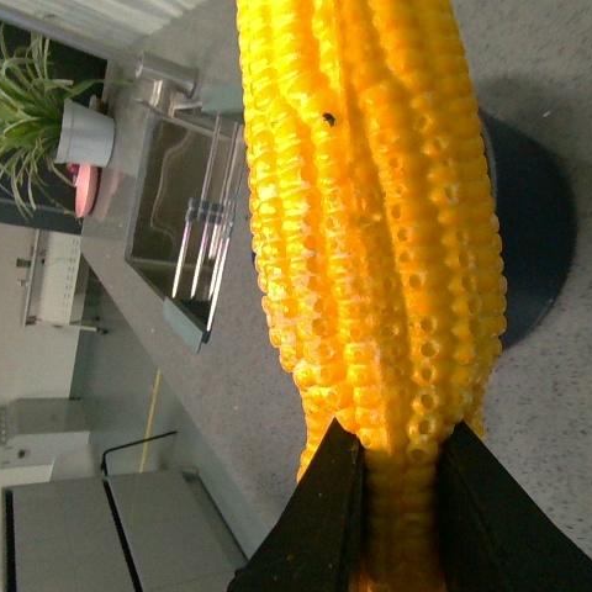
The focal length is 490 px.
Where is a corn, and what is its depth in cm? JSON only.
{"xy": [378, 246], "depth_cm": 8.3}
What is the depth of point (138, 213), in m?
1.102
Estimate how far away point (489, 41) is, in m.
0.327
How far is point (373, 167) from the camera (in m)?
0.083
